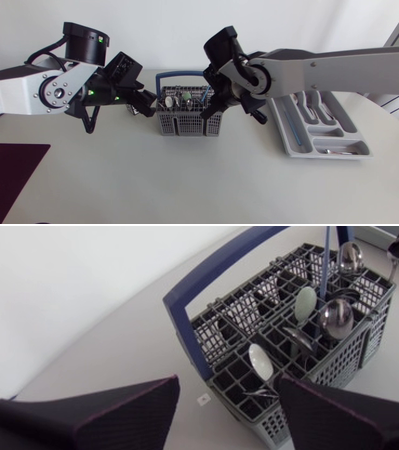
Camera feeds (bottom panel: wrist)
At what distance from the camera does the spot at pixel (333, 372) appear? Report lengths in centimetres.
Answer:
Approximately 21.8 cm
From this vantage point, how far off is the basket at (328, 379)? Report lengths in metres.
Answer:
Approximately 0.220 m
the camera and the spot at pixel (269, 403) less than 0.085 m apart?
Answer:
No
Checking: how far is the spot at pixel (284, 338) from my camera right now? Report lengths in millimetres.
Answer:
Approximately 219 mm
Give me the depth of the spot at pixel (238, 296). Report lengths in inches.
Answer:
Approximately 11.4 in
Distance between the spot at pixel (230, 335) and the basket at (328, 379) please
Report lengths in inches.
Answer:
Approximately 4.4 in
